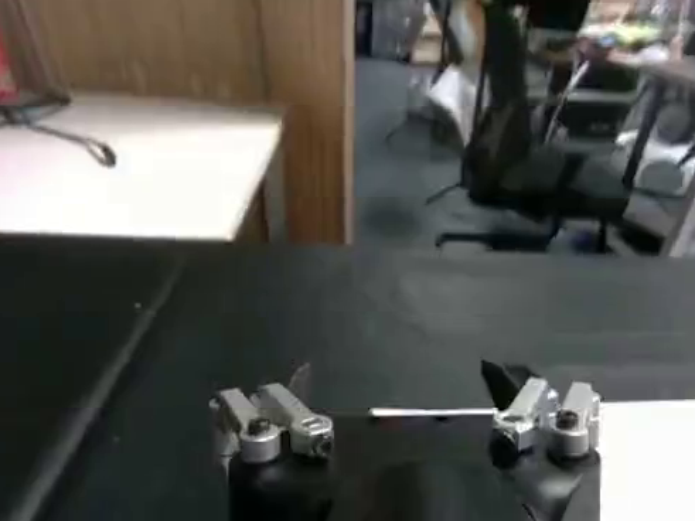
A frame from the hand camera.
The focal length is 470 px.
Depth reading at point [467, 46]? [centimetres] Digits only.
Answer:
312.8
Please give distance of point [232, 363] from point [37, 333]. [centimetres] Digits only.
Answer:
16.7
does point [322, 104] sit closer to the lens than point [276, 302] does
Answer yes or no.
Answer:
No.
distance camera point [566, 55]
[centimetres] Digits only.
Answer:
192.8
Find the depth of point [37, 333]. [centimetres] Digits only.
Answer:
39.5
